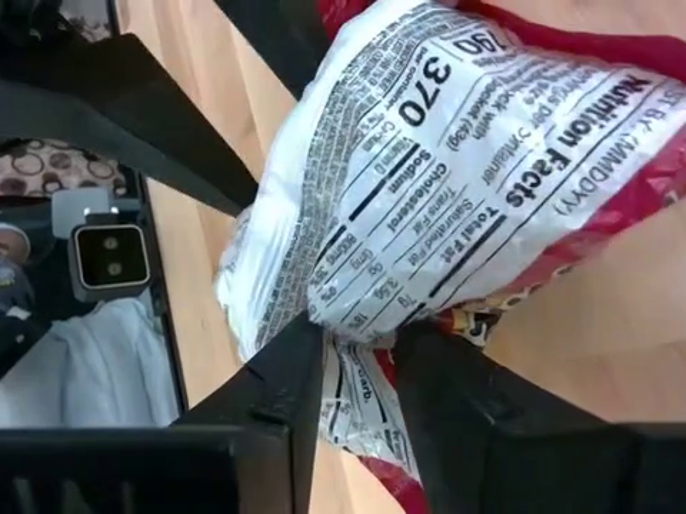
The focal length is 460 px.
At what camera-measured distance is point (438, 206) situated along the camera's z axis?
0.081 m

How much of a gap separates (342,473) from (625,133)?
167 millimetres

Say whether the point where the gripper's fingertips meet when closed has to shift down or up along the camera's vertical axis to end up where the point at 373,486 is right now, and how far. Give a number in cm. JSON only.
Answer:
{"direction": "down", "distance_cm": 6.9}

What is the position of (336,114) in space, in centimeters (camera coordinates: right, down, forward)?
(-0.1, -2.7, 8.9)

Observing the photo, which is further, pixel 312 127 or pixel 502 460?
pixel 312 127

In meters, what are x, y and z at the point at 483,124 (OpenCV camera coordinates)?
(0.023, -0.022, 0.077)

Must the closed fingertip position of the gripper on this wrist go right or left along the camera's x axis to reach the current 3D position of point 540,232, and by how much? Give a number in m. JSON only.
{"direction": "right", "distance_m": 0.025}

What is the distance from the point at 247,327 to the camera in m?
0.106

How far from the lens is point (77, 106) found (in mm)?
113

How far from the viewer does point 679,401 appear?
10.6 centimetres

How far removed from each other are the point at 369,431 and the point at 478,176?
60 mm

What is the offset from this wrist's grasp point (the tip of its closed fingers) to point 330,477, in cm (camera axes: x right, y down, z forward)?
(-1.2, 7.5, 8.8)

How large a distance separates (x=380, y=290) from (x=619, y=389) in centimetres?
7.0

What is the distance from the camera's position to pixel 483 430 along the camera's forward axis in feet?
0.211

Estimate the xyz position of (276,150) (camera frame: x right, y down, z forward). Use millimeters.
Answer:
(-14, -23, 99)

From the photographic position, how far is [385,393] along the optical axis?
103 millimetres

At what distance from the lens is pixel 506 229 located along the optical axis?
0.078 metres

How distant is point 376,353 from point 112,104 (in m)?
0.092

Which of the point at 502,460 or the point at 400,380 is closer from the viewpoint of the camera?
the point at 502,460

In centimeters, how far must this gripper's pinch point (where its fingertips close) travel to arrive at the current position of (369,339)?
1.3

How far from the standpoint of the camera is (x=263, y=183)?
0.102 meters

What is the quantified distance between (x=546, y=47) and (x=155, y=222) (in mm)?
295

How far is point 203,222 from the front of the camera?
0.273 meters

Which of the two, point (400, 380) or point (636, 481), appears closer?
point (636, 481)

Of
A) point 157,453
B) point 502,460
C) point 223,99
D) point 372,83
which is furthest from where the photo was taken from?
point 223,99

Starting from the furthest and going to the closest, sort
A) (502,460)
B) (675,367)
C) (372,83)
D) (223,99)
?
(223,99) > (675,367) > (372,83) > (502,460)

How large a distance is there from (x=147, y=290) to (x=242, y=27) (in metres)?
0.262
